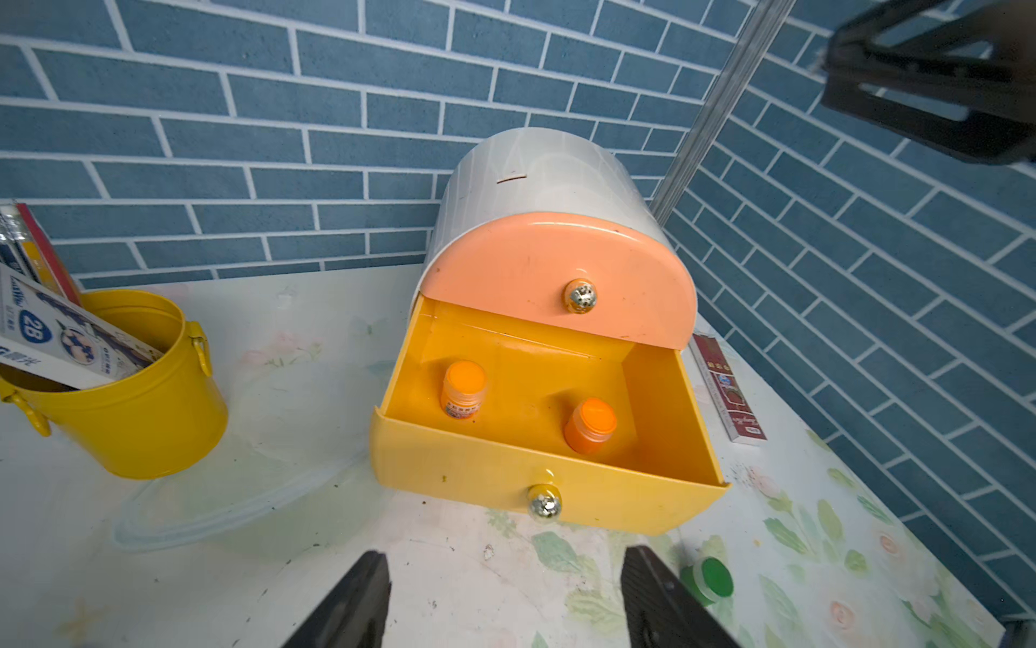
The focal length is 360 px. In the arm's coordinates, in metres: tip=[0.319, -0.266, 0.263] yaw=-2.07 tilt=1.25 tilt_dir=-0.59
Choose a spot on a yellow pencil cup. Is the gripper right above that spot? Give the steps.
Yellow pencil cup: pixel (141, 403)
Spot straight below the gripper: below the image
Offset right in the image ~ -0.217 m
Offset up in the image ~ 0.118 m
Image right, in the arm's axes = (cos(yaw), sin(yaw)) = (cos(-2.07), sin(-2.07)) = (-0.479, -0.878)
Image up, in the arm's axes = (-sin(yaw), cos(yaw)) = (0.878, -0.479)
Move = offset right * image right + offset up * image up = -0.217 * (-0.479, -0.878) + 0.118 * (0.878, -0.479) = (0.208, 0.134) m
Goal = tip + move = (0.319, -0.266) + (0.208, 0.134) = (0.527, -0.132) m
Distance to move = sqrt(0.208**2 + 0.134**2) = 0.247 m
Lined up (within 0.02 m)? 0.247 >= 0.02, so no
